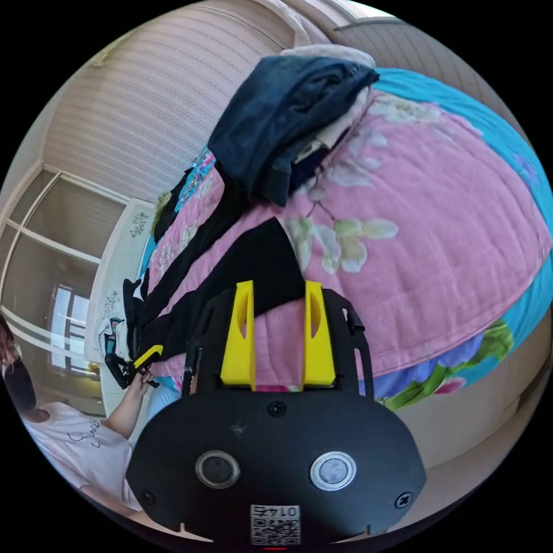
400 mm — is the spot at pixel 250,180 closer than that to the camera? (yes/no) yes
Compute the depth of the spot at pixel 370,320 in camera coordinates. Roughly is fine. 120 mm
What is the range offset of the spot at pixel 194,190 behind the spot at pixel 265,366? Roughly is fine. 504 mm
